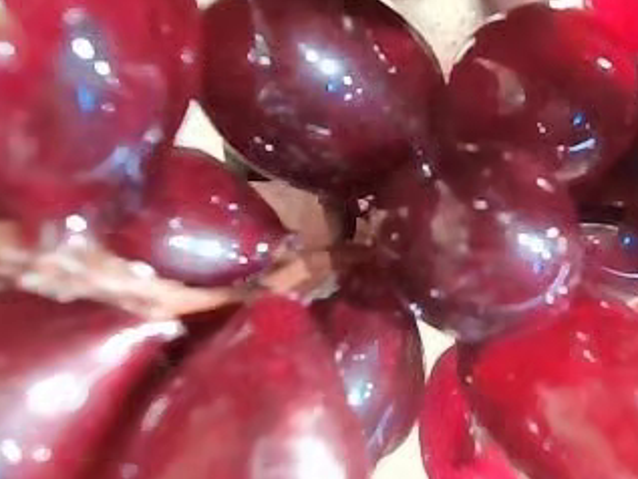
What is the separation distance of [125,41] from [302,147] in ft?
0.082

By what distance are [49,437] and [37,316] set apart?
0.012m

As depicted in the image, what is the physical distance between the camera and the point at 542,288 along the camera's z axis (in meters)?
0.074

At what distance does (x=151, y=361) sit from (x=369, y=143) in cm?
3.6

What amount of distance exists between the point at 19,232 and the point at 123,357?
0.017 meters

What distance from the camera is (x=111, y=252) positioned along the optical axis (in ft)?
0.253

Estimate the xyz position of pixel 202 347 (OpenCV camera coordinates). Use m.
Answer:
(-0.012, 0.012, 0.076)

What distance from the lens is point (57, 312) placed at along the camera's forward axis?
0.074m

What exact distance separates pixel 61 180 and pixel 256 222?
22 millimetres

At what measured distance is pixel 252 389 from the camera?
0.069 metres

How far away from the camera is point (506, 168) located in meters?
0.075

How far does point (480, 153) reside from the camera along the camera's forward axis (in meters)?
0.077

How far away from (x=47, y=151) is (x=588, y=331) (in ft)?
0.210

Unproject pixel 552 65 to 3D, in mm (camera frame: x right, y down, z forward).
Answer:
(30, -23, 77)

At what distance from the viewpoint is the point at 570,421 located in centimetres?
7.5

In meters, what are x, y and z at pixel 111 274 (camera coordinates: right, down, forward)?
(-0.022, 0.004, 0.077)

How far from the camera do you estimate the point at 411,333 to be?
8.7 cm

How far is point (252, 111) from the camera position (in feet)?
0.272
